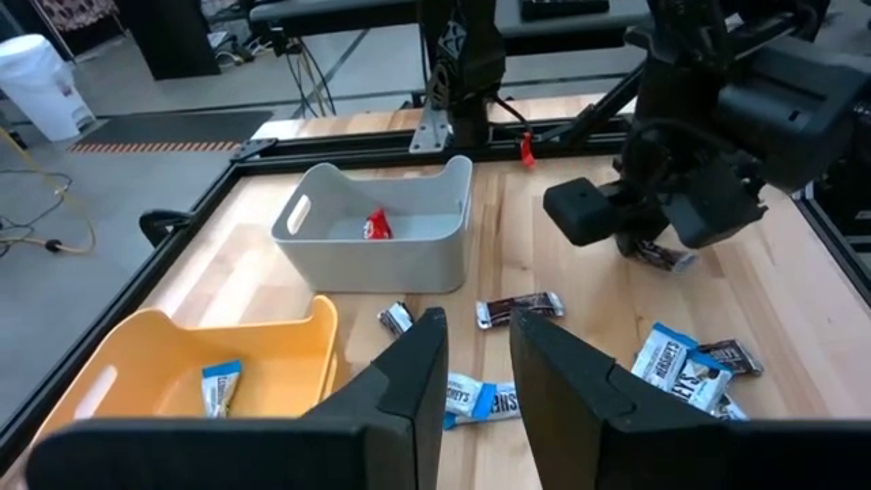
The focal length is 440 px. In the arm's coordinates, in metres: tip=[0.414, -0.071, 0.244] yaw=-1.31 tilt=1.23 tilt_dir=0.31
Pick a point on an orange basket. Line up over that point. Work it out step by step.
Orange basket: at (138, 380)
Where the gripper would land: below the image
Gap right in the image ≈ -0.302 m
Gap up in the image ≈ 0.146 m
Image right, in the arm's axes = (cos(yaw), sin(yaw)) = (cos(-1.31), sin(-1.31)) = (0.258, -0.966)
Image up, in the arm's axes = (-sin(yaw), cos(yaw)) = (0.966, 0.258)
Move = gap right × image right + gap up × image up = -0.302 × (0.258, -0.966) + 0.146 × (0.966, 0.258) = (0.063, 0.329) m
New position = tip + move = (0.414, -0.071) + (0.063, 0.329) = (0.477, 0.258) m
Length of the move = √(0.063² + 0.329²) = 0.335 m
Lined up to begin with (within 0.02 m)? 0.335 ≥ 0.02, so no
